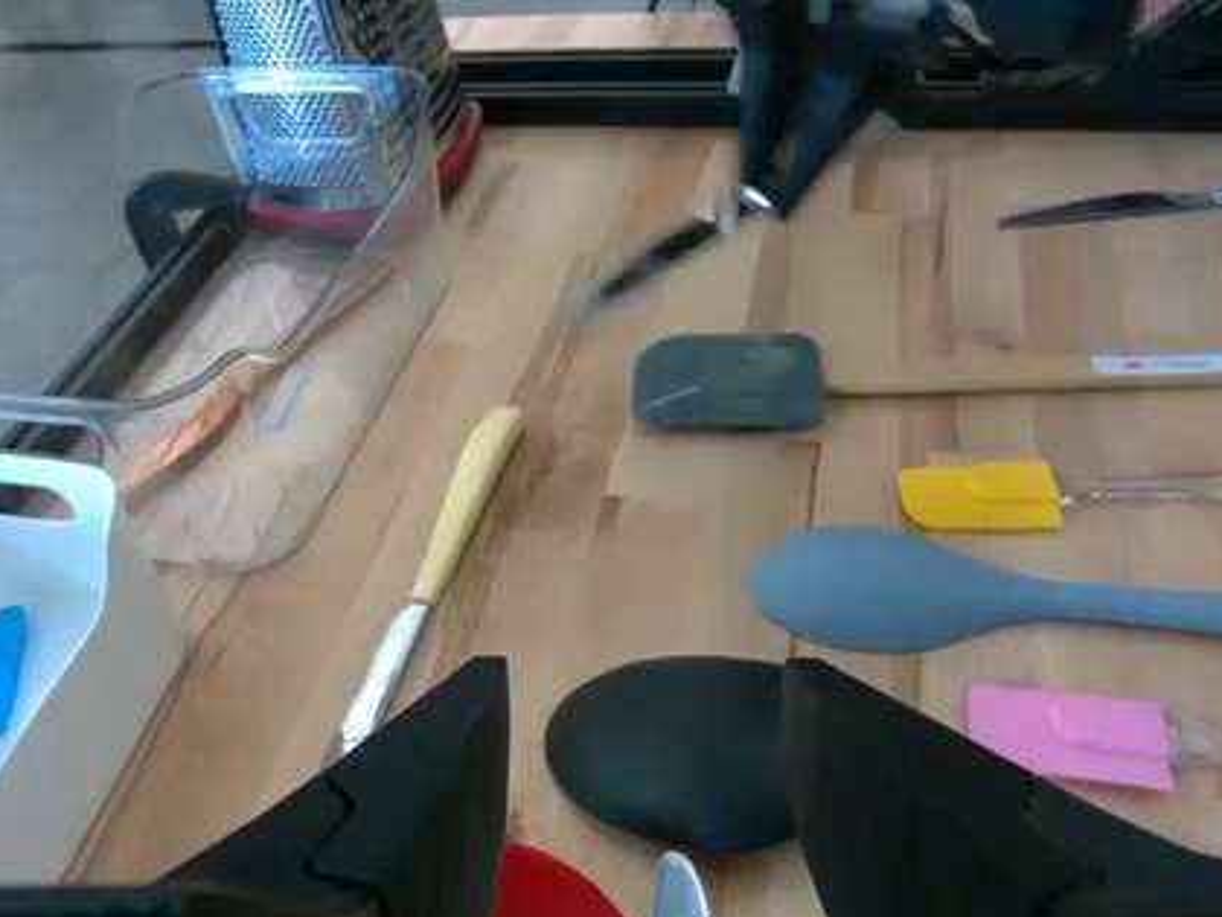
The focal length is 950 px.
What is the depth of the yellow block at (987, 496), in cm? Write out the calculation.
Physical span ≈ 5.9 cm
Endpoints: (903, 496), (1060, 496)
Apparent span = 1060 - 903 = 157 px
Depth = focal length · physical span / apparent span = 950 · 5.9 / 157 = 35.7 cm
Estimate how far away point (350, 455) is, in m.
0.440
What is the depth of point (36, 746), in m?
0.294
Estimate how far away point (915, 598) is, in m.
0.344
